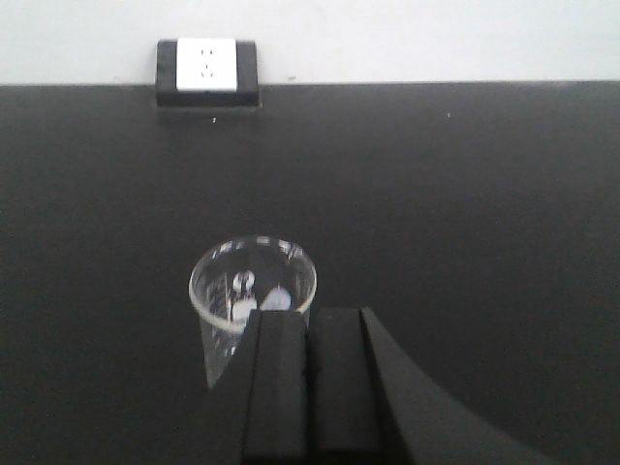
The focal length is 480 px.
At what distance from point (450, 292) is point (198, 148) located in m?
0.355

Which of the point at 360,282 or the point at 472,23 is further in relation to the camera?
the point at 472,23

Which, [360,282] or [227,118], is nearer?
[360,282]

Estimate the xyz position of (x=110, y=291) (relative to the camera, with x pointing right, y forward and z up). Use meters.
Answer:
(-0.165, 0.403, -0.062)

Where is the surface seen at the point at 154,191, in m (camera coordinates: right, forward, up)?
(-0.168, 0.523, 0.028)

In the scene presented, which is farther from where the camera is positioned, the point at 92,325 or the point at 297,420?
the point at 92,325

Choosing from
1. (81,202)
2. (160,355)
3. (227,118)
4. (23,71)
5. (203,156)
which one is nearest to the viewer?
(160,355)

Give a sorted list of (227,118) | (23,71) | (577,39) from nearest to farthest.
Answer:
1. (227,118)
2. (23,71)
3. (577,39)

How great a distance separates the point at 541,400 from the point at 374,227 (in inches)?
8.44

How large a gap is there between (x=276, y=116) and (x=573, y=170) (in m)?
0.393

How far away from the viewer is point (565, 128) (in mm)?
690

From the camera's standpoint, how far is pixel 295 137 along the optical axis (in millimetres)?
639

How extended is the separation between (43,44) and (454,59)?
2.074 feet

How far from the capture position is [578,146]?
64.6 centimetres

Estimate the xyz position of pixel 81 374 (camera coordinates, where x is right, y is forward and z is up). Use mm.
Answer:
(-159, 339, -111)

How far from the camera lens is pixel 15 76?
72.1cm

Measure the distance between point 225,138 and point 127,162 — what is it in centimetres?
12.7

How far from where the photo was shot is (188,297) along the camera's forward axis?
40.1cm

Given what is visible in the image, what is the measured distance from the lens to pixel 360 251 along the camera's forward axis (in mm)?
457

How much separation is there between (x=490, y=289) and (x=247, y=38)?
0.520 meters

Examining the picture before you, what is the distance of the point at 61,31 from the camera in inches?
27.24

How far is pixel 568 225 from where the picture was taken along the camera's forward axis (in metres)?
0.505

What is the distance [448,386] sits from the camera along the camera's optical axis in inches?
13.56
